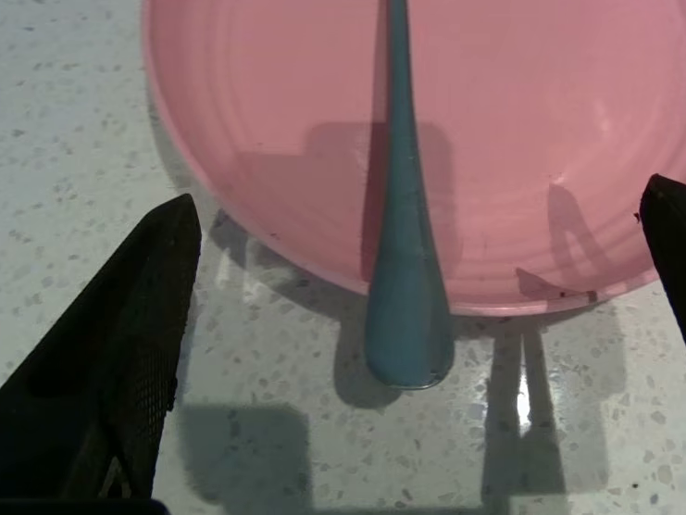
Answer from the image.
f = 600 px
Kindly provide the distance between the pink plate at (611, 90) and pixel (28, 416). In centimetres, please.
18.6 centimetres.
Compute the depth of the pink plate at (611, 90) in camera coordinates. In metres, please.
0.192 metres.
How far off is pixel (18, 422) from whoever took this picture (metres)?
0.079 metres.
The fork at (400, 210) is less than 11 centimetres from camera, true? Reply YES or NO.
NO.
